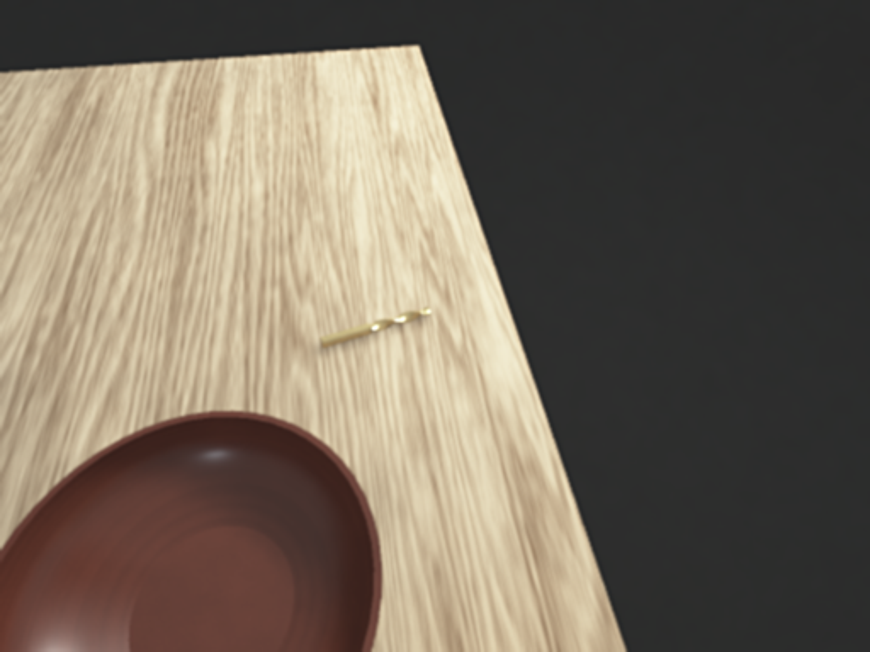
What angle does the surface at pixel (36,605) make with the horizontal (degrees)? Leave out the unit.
48

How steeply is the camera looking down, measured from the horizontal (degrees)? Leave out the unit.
53

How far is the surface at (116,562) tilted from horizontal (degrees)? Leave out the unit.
29

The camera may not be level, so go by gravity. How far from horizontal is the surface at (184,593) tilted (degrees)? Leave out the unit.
0

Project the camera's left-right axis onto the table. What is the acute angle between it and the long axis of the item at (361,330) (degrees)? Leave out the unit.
22

